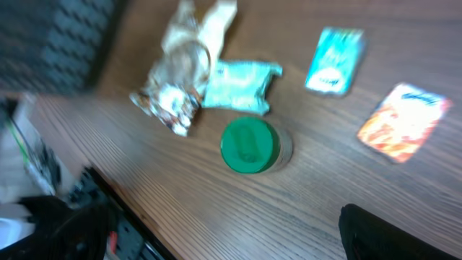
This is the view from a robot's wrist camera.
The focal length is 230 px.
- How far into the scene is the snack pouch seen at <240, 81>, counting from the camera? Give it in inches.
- Around 13.6 in.
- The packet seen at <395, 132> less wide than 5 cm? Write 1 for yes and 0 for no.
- 0
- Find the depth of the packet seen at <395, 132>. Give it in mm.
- It's about 244 mm away.
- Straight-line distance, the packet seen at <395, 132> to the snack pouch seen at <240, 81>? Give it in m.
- Around 0.202 m, point to point.
